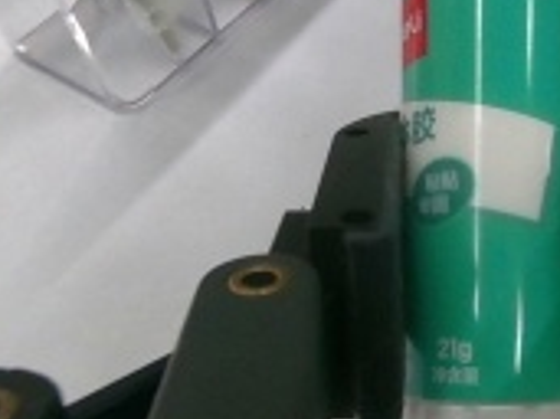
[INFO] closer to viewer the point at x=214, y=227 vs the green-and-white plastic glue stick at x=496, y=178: the green-and-white plastic glue stick at x=496, y=178
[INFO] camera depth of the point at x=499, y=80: 7.7cm
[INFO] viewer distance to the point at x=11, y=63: 26.7cm
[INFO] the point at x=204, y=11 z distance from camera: 24.7cm
